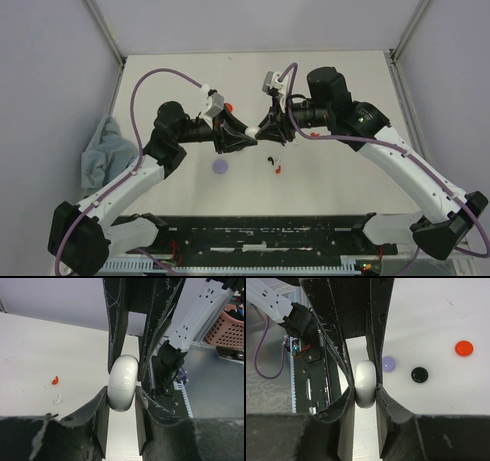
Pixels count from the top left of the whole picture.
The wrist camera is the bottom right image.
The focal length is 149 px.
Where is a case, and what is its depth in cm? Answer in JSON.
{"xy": [365, 383], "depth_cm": 13.0}
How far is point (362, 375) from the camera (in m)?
0.133
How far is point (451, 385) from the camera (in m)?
0.431
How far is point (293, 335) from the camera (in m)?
0.450
